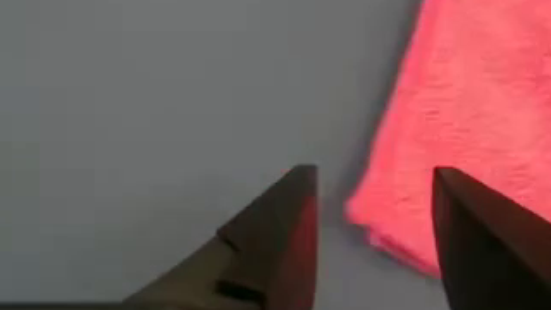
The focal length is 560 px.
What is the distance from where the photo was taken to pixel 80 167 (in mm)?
138

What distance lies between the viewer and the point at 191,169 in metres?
0.146

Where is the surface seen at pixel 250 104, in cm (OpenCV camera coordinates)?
(-0.7, -1.5, 15.7)

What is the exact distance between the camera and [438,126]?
0.175 m

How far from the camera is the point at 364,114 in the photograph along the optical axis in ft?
0.552

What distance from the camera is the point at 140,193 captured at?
0.461 ft

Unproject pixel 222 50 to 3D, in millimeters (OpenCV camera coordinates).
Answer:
(-15, -30, 160)

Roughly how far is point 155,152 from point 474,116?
0.104m

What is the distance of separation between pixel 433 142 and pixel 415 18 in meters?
0.046

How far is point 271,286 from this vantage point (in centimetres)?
6.5

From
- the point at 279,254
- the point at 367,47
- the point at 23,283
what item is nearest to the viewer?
the point at 279,254

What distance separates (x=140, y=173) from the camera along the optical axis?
14.2 cm

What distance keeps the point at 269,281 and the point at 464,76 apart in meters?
0.143

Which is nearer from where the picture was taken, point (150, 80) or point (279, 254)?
point (279, 254)

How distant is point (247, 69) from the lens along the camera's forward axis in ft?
0.526

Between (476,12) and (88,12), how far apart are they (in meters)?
0.133

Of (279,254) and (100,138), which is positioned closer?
(279,254)

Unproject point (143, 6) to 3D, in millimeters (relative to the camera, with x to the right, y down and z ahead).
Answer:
(-37, -42, 157)

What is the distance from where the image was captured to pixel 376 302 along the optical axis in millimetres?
150

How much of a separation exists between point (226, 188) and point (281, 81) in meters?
0.036

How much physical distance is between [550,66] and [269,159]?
11.8 centimetres

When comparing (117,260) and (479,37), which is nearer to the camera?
(117,260)

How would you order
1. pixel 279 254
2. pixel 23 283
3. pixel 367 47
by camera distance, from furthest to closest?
pixel 367 47 > pixel 23 283 > pixel 279 254
